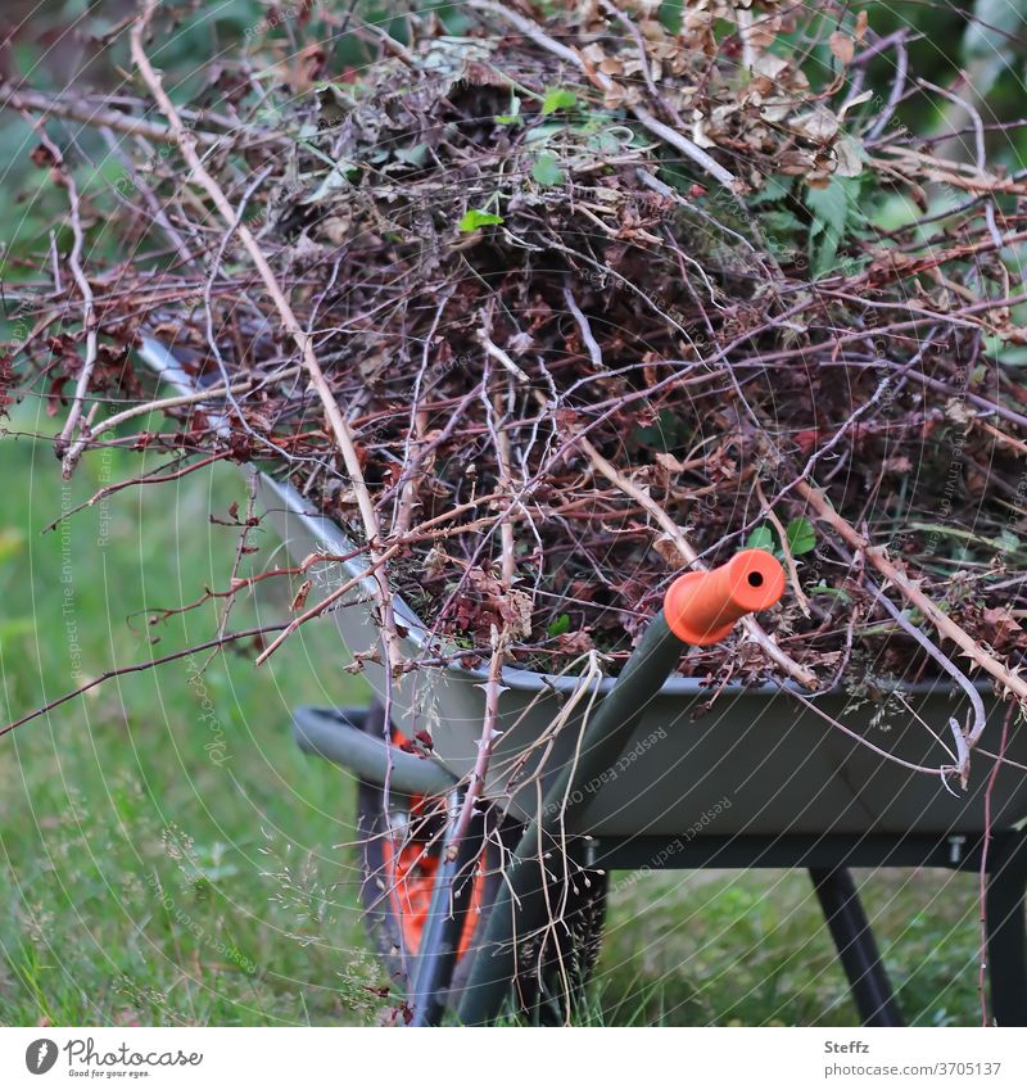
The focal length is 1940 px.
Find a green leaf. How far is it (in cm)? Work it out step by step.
Position in the image: (831, 221)
Endpoints: (817, 276), (842, 179)
Apparent span = sqrt((842 - 817)^2 + (276 - 179)^2) = 100 px
Actual span ≈ 7.6 cm
Depth = focal length * actual span / apparent span = 1940 * 7.6 / 100 = 147.4 cm
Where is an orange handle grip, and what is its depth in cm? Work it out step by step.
Position in the image: (722, 596)
Endpoints: (668, 624), (781, 566)
Apparent span = sqrt((781 - 668)^2 + (624 - 566)^2) = 127 px
Actual span ≈ 7.5 cm
Depth = focal length * actual span / apparent span = 1940 * 7.5 / 127 = 114.6 cm
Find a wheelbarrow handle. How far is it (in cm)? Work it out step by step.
Position in the image: (604, 746)
Endpoints: (457, 1016), (746, 550)
Apparent span = sqrt((746 - 457)^2 + (1016 - 550)^2) = 548 px
Actual span ≈ 35.5 cm
Depth = focal length * actual span / apparent span = 1940 * 35.5 / 548 = 125.7 cm
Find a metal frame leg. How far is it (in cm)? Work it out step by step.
Position in the image: (446, 919)
Endpoints: (422, 1025), (461, 791)
Apparent span = sqrt((461 - 422)^2 + (1025 - 791)^2) = 237 px
Actual span ≈ 19.0 cm
Depth = focal length * actual span / apparent span = 1940 * 19.0 / 237 = 155.5 cm
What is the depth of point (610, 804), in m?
1.35
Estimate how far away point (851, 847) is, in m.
1.41
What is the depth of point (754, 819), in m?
1.36
